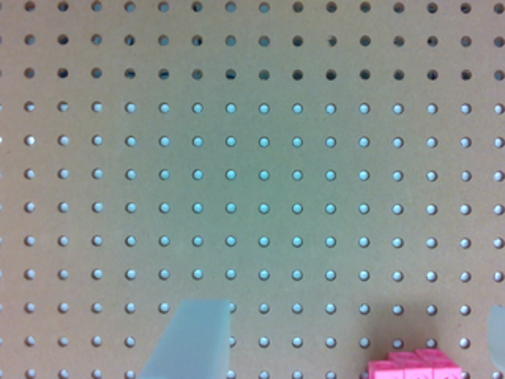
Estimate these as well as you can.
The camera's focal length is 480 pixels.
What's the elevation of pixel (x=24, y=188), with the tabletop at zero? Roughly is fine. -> It's 0.00 metres up.
